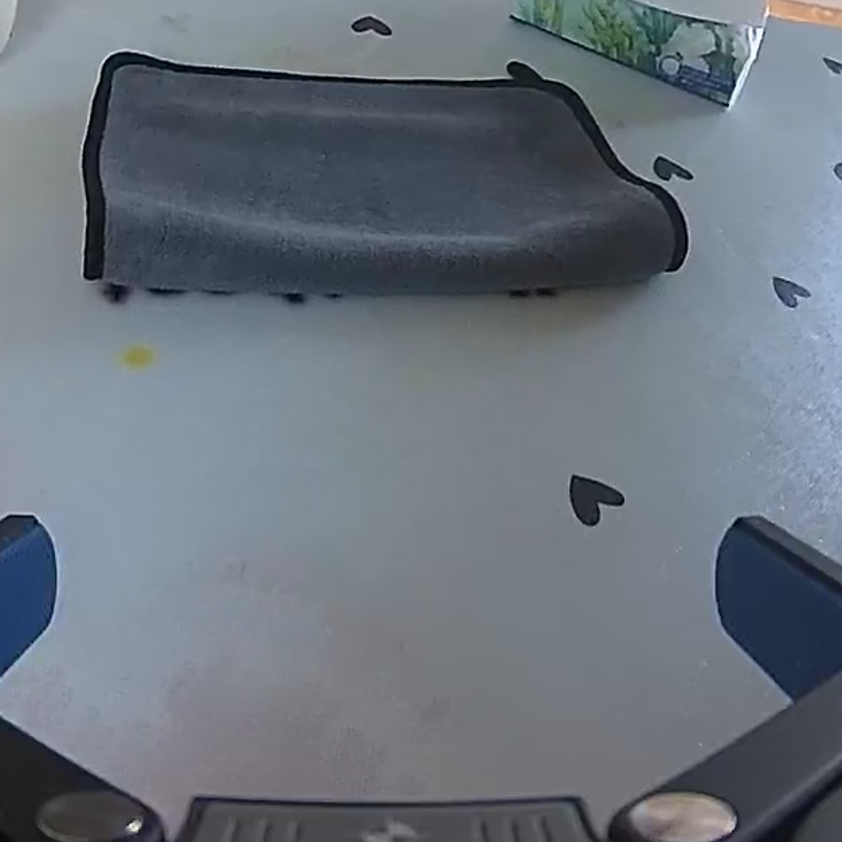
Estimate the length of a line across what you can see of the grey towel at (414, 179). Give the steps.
Real span ≈ 29.0 cm
Endpoints: (82, 172), (660, 185)
Span in pixels = √((660 − 82)² + (185 − 172)²) = 578 px
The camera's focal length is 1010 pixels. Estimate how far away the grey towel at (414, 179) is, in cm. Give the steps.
Depth = focal length × real span / span in pixels = 1010 × 29.0 / 578 = 50.7 cm
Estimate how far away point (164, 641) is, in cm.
31.2
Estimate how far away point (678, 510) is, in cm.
39.5
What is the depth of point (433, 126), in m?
0.551
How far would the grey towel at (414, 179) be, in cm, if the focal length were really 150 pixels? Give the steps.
Depth = focal length × real span / span in pixels = 150 × 29.0 / 578 = 7.5 cm
